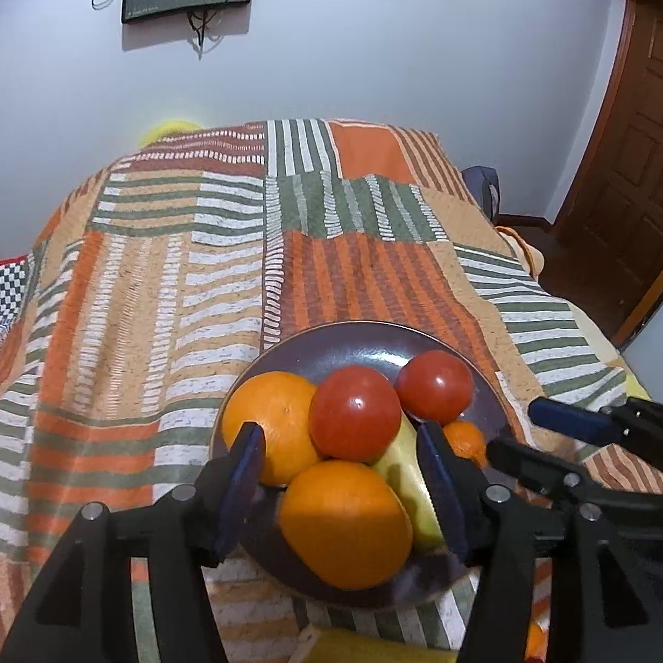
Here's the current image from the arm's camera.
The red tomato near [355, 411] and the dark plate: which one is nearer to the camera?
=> the red tomato
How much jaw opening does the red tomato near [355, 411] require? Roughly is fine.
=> 0.04 m
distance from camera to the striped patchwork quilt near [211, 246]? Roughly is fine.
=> 0.30 m
